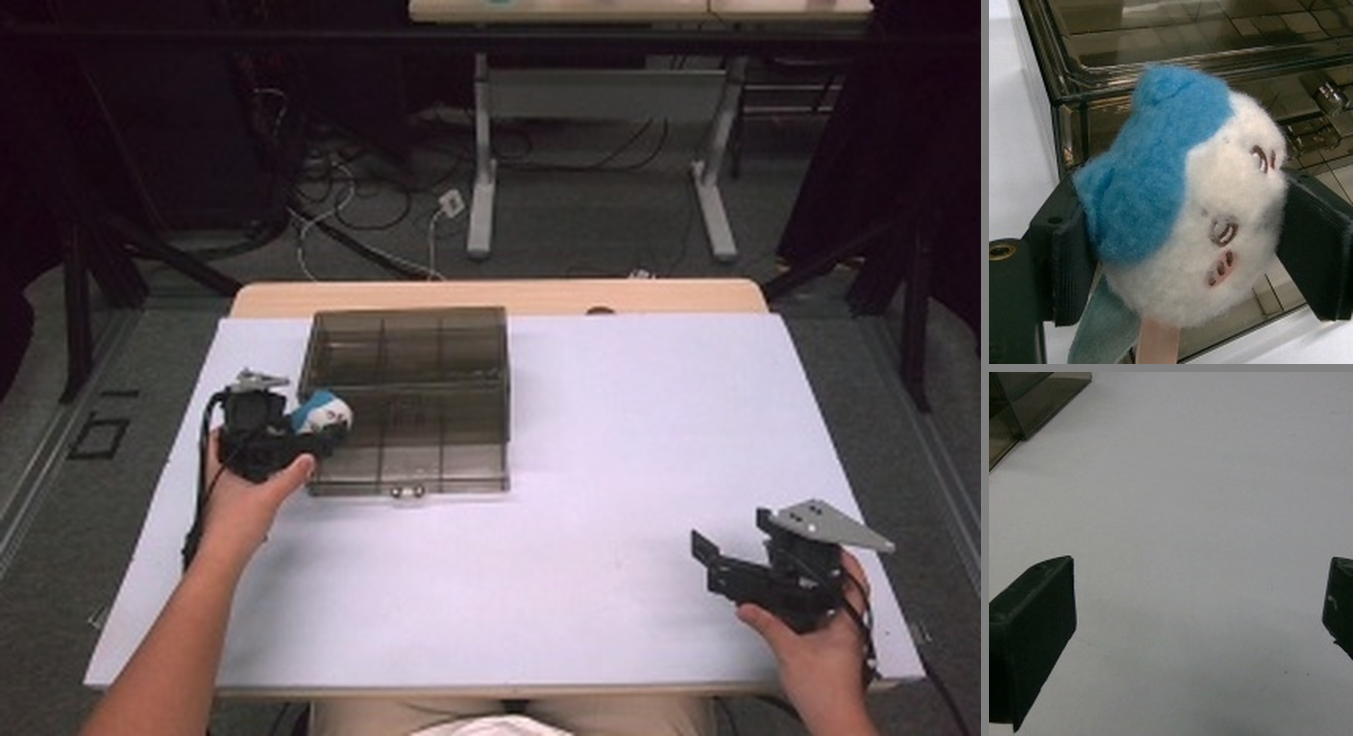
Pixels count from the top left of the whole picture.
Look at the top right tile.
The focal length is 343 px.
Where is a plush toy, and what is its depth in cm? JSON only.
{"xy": [1188, 196], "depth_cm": 7.0}
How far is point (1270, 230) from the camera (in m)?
0.085
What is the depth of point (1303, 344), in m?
0.170
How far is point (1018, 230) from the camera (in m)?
0.173
